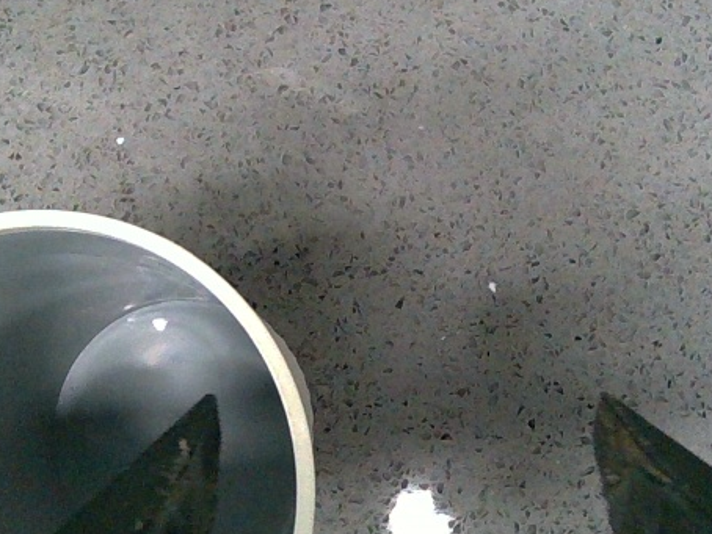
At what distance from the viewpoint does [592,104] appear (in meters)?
0.198

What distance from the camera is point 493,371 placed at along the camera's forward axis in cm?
18.4

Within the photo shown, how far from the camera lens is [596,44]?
0.202 m

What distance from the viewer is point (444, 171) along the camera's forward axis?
0.632ft

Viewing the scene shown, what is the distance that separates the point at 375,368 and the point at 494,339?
0.036 m

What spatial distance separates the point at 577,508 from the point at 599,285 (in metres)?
0.065

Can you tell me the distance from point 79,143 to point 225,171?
0.045 meters

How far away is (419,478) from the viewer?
179mm

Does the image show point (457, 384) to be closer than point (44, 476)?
No

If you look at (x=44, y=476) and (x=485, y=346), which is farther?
(x=485, y=346)

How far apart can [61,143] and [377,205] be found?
0.321ft

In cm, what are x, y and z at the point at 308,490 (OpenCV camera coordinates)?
(-0.7, 3.2, 8.8)

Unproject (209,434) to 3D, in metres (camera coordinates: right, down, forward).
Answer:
(-0.021, 0.024, 0.090)

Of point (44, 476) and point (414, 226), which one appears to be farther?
point (414, 226)

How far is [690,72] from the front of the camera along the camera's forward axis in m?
0.202

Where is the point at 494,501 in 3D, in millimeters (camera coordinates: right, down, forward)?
(40, 67, 179)

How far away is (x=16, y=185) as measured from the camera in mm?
186

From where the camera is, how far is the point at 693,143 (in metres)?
0.198

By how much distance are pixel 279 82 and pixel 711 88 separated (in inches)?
5.43

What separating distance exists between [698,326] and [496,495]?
0.080 metres

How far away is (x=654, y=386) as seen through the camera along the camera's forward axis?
0.186 meters
